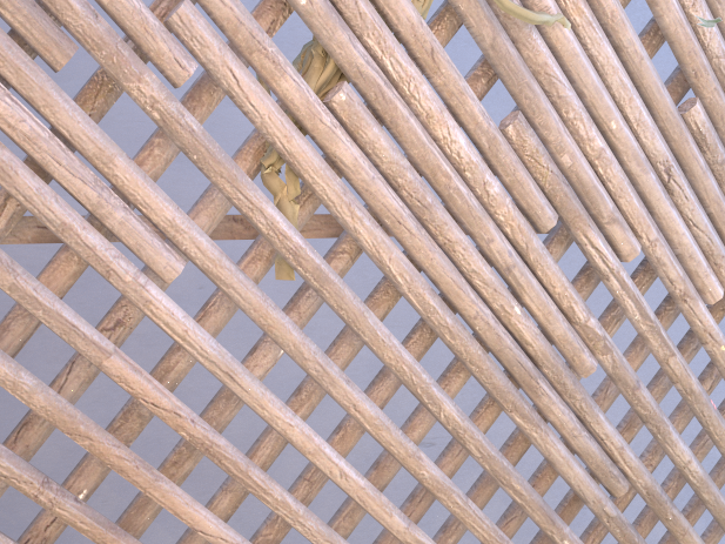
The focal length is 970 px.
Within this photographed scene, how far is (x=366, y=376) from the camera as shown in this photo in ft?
9.14

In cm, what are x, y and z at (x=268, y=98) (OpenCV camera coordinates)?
(-10, -17, 118)

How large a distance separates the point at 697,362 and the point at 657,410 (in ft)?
6.07

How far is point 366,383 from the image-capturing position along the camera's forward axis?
9.14ft

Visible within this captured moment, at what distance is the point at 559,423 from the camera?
1.39 meters

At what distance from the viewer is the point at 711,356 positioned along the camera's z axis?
60.9 inches

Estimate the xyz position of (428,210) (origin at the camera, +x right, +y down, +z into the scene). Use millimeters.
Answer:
(82, -68, 1273)

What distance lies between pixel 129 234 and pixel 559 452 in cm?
66

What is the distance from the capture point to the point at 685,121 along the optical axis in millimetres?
1475

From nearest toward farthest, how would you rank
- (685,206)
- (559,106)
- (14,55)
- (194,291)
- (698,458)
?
(14,55)
(559,106)
(685,206)
(698,458)
(194,291)

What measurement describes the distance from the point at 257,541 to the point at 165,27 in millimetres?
584

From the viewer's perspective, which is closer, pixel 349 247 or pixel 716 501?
pixel 349 247

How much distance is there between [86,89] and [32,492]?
0.42m

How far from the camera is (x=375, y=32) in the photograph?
1.23 m

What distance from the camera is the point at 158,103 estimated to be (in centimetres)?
112

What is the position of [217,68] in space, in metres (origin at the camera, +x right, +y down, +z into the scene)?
(-0.15, -0.20, 1.15)

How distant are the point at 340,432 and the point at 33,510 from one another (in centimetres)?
147

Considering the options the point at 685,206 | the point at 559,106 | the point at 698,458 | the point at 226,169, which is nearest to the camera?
the point at 226,169

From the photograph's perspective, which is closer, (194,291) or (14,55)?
(14,55)

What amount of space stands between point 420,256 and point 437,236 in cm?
4

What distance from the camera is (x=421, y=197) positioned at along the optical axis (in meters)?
1.27

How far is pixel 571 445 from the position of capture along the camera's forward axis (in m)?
1.42

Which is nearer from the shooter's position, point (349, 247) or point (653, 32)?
point (349, 247)
